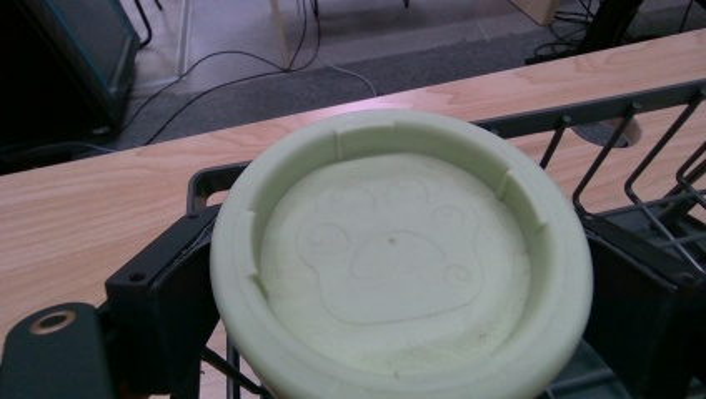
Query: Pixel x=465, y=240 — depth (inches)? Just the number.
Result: 3.0
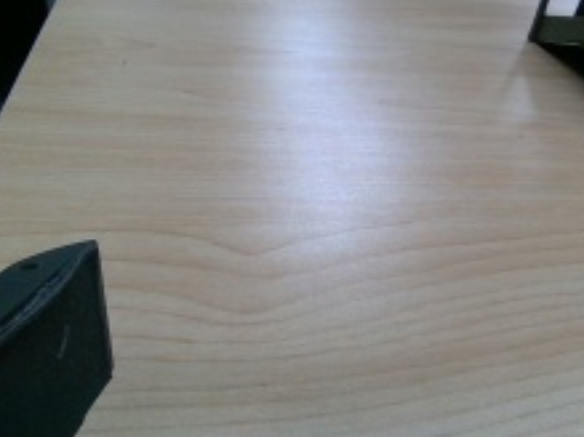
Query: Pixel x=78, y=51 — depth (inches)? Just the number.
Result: 11.3
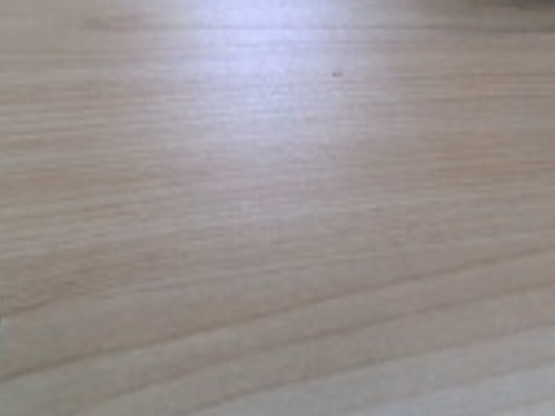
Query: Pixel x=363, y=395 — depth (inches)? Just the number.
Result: 5.7
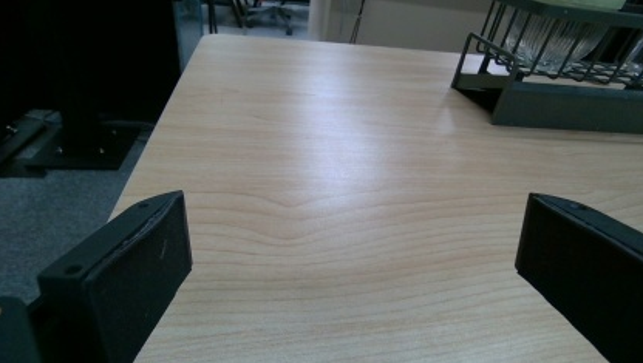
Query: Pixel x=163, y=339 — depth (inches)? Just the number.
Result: 5.0
